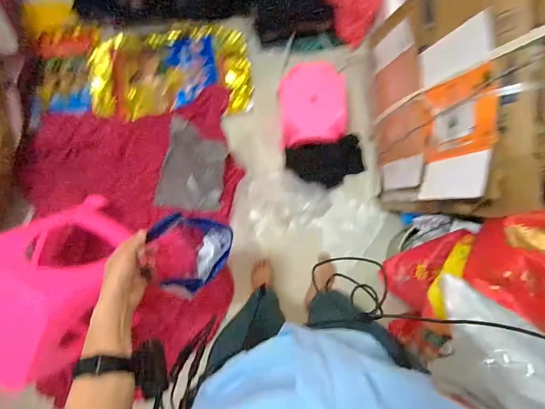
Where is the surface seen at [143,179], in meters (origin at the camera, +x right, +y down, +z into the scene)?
(-0.521, -0.099, 1.298)

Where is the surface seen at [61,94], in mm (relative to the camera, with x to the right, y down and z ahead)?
(-835, -436, 1269)

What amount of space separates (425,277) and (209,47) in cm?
116.0

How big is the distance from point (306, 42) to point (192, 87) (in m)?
0.500

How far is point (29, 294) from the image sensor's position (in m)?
1.041

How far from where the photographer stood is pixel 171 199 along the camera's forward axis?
1.216 metres

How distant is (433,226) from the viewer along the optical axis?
98.0 centimetres

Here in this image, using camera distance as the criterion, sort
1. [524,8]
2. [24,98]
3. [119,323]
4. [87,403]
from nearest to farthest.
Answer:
[87,403] < [119,323] < [524,8] < [24,98]

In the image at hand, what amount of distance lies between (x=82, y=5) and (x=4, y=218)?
0.869 metres

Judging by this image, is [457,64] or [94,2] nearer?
[457,64]

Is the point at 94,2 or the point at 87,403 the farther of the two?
the point at 94,2

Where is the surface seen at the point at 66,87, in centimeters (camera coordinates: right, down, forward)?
(-82.1, -46.5, 127.9)

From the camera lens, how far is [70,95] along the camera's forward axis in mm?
1290

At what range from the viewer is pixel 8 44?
1.101 meters

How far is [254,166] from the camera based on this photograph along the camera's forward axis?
4.000 ft

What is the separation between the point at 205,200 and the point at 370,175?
2.122 feet

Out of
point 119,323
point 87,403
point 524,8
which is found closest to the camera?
point 87,403

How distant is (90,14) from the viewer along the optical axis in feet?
4.155

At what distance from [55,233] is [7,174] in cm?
29.2

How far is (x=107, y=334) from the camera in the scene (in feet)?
1.310

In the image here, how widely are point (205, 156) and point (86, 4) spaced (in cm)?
75.4

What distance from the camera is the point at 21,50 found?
1152mm

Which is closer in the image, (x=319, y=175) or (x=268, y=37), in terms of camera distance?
(x=319, y=175)
